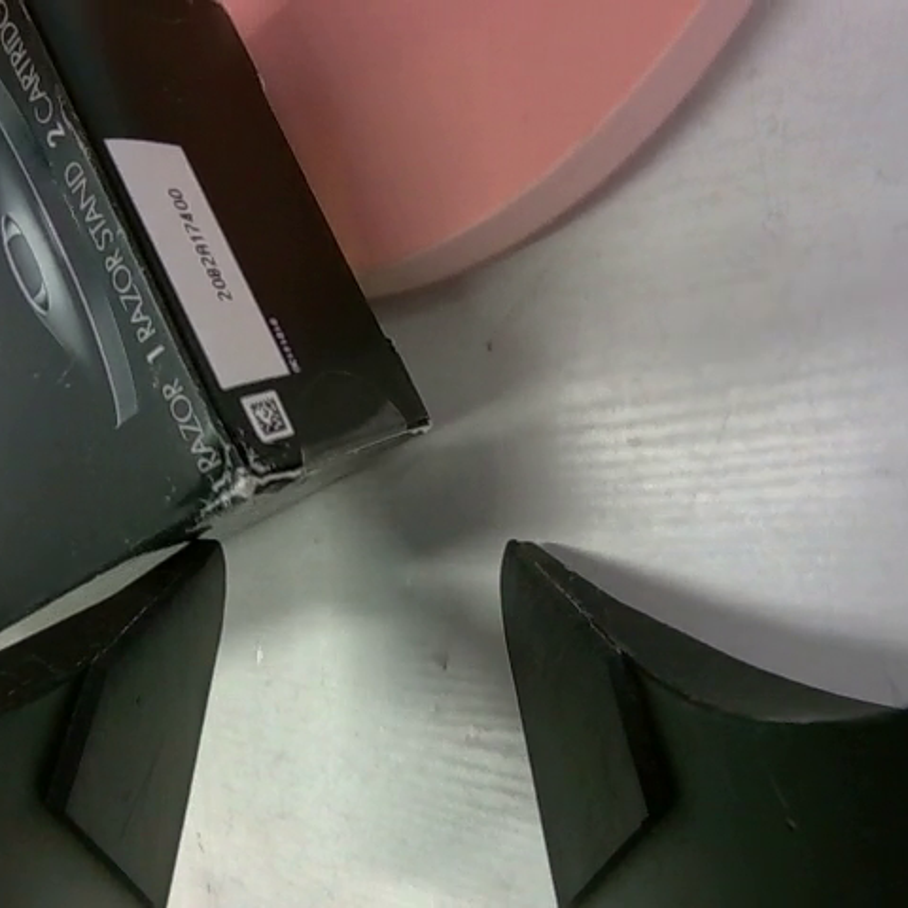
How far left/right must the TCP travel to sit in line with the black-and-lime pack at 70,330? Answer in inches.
left 1.6

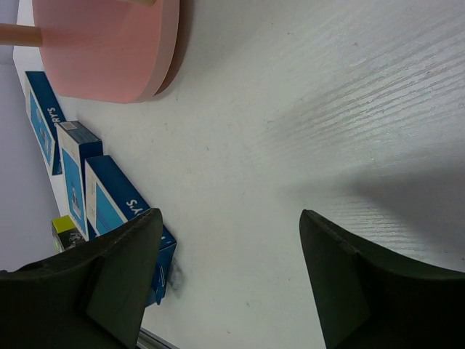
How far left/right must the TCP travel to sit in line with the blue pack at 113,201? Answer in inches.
left 5.6

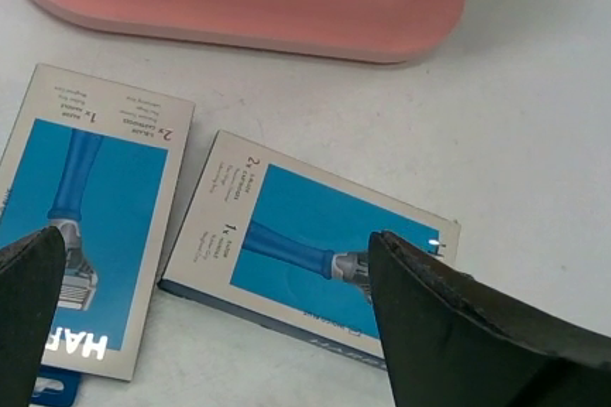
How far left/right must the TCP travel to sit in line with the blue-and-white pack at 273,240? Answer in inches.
right 1.1

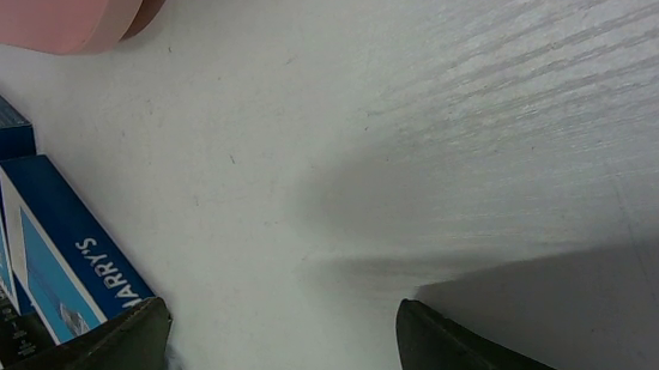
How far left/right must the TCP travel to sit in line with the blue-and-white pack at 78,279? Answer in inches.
left 4.8

